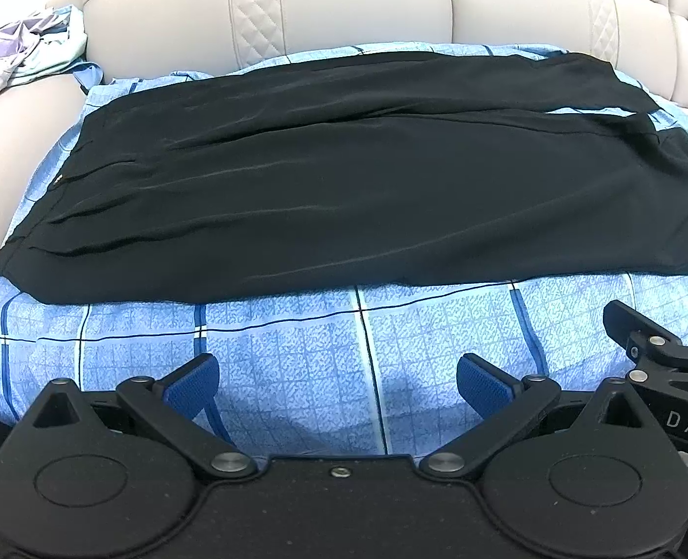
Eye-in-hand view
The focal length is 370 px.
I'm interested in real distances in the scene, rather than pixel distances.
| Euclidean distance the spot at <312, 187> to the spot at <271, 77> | 26.1cm |
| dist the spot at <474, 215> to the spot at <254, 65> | 43.9cm |
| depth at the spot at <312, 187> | 27.2cm |
